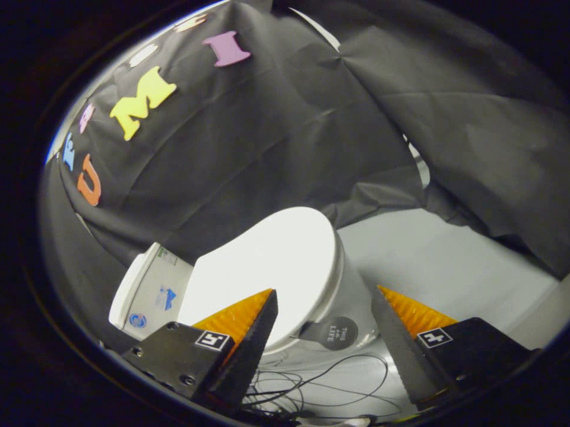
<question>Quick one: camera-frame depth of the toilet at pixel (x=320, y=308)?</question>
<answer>22.8 centimeters</answer>
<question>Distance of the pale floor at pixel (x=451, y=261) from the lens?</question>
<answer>49.0 centimeters</answer>
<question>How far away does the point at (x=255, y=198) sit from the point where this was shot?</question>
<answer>104.3 centimeters</answer>
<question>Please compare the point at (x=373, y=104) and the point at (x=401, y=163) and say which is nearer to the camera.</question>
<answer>the point at (x=373, y=104)</answer>
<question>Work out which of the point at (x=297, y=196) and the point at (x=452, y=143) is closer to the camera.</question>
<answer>the point at (x=452, y=143)</answer>
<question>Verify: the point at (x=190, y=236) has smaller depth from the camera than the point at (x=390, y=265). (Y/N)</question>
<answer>N</answer>
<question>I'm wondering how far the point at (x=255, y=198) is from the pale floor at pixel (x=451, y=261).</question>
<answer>99.9 centimeters</answer>
